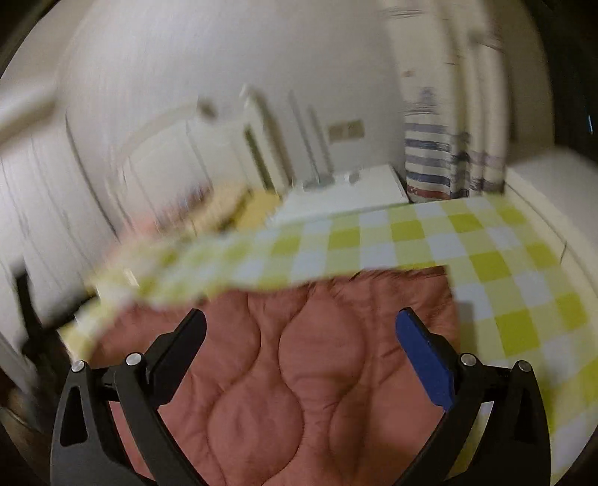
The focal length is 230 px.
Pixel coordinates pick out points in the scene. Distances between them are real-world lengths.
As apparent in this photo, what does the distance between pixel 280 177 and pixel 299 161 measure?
12.9 cm

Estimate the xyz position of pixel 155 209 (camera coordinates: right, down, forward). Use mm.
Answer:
(-1111, -301, 1539)

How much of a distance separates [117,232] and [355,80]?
2.341 meters

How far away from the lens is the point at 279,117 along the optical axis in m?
1.048

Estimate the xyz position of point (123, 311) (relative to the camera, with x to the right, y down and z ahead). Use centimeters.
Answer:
(-39.4, 14.1, 39.9)

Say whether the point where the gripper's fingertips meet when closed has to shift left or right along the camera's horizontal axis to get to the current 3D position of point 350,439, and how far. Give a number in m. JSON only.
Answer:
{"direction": "right", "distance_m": 0.044}

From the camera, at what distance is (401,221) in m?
0.422

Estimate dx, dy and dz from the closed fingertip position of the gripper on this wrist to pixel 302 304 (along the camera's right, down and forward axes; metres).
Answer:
(0.001, 0.029, 0.143)

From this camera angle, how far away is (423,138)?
698mm

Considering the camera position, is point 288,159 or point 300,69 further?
point 288,159

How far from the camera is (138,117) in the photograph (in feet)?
3.679

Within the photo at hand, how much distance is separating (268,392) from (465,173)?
755 mm

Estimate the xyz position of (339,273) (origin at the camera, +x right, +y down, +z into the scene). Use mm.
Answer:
(63, 39, 367)

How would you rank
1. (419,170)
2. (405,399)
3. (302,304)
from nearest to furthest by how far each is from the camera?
(405,399)
(302,304)
(419,170)

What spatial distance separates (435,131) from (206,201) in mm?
1080

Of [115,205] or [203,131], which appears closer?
[203,131]

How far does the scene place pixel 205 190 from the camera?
44.85 inches

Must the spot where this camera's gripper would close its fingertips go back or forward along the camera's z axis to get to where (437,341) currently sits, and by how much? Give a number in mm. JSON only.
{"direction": "back", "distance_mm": 52}

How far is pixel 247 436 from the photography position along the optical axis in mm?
183

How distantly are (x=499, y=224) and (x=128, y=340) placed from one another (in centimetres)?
74.0

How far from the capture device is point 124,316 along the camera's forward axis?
0.385m

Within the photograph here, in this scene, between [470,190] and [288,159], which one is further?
[288,159]

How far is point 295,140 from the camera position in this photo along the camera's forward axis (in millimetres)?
1106

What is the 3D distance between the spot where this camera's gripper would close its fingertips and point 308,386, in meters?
0.133

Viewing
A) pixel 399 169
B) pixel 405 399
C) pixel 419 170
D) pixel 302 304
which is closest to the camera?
pixel 405 399

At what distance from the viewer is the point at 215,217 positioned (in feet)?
3.328

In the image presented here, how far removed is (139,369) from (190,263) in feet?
1.769
